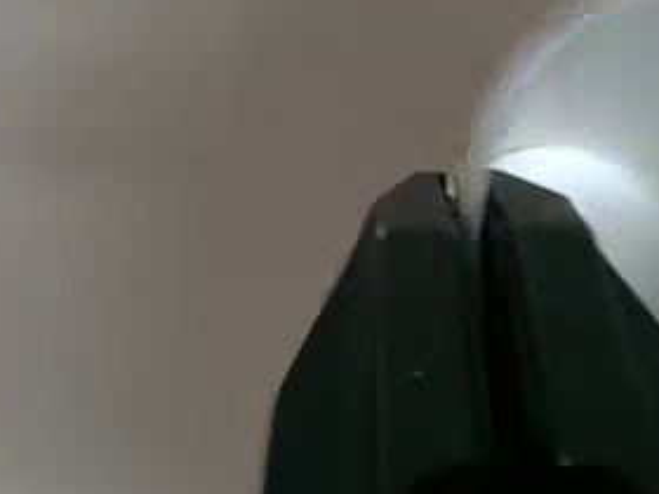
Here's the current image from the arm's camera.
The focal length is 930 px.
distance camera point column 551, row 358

2.6 in

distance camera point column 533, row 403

2.5 in

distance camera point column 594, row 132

5.3 in

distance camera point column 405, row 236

3.0 in

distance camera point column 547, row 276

2.8 in

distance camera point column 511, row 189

3.3 in

